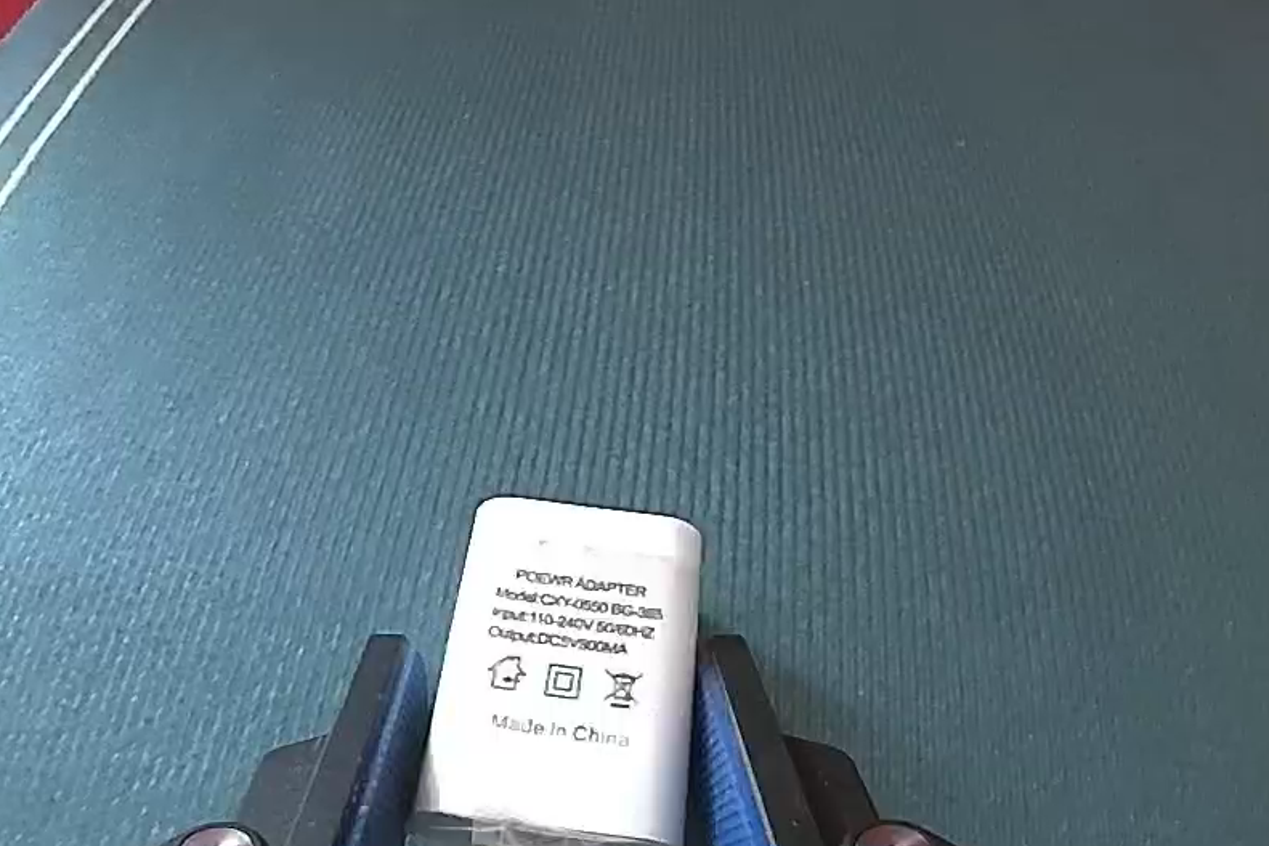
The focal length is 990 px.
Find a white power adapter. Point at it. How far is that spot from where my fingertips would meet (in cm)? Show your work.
Where the fingertips would meet: at (564, 667), depth ≈ 13.1 cm
White power adapter: at (562, 694), depth ≈ 10.5 cm
Ahead = object depth - fingertip depth = 10.5 - 13.1 = -2.6 cm
Right of the fingertips ≈ 0.0 cm
Down from the fingertips ≈ -0.4 cm
Straight-line distance = sqrt(ahead^2 + right^2 + down^2) = sqrt((-2.6)^2 + 0.0^2 + (-0.4)^2) = 2.6 cm
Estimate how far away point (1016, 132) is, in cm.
21.3
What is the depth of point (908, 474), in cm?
15.1
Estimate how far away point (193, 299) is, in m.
0.18
